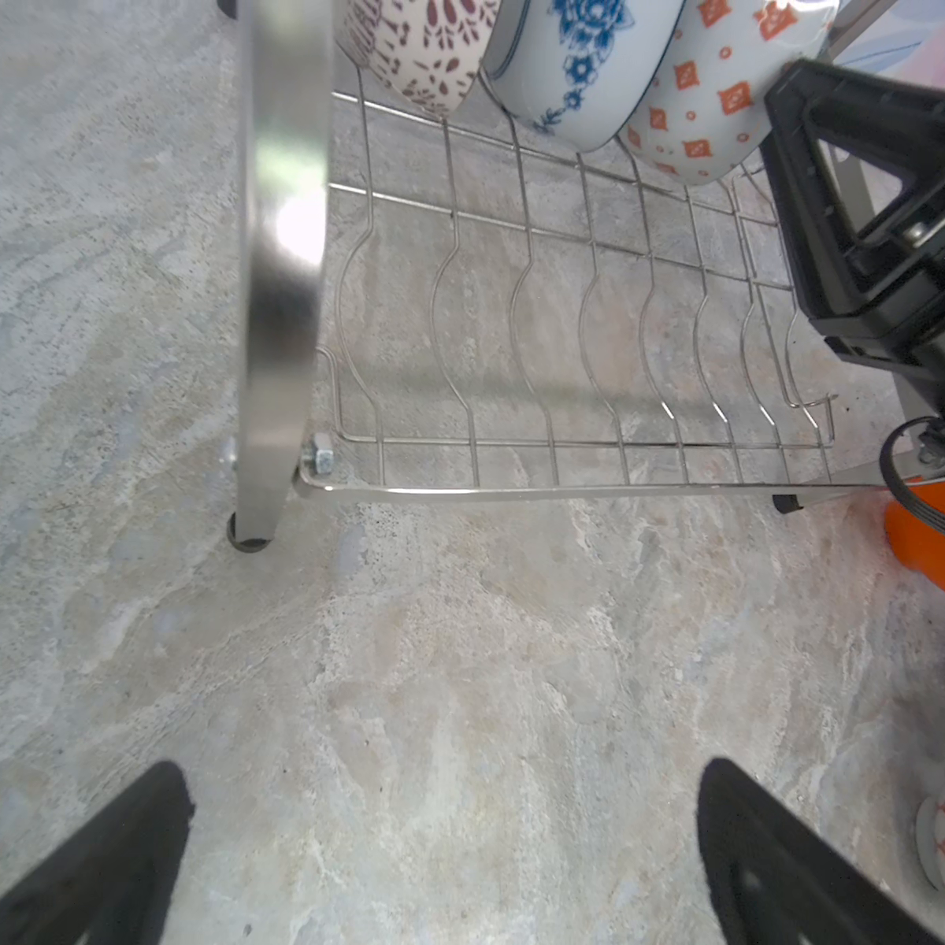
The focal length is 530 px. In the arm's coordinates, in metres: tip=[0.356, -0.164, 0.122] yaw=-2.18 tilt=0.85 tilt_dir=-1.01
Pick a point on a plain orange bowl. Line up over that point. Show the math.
Plain orange bowl: pixel (943, 556)
Where the gripper would land: (323, 718)
Error right in the picture ≈ 0.360 m
Error up in the picture ≈ 0.073 m
Picture right, in the arm's axes = (cos(yaw), sin(yaw)) = (cos(-2.18), sin(-2.18)) = (-0.572, -0.820)
Picture up, in the arm's axes = (-sin(yaw), cos(yaw)) = (0.820, -0.572)
Move = error right * picture right + error up * picture up = 0.360 * (-0.572, -0.820) + 0.073 * (0.820, -0.572) = (-0.146, -0.337) m
Target = tip + move = (0.356, -0.164) + (-0.146, -0.337) = (0.210, -0.501) m
Distance to move = sqrt((-0.146)^2 + (-0.337)^2) = 0.367 m
Lined up to begin with (within 0.02 m)? 0.367 >= 0.02, so no
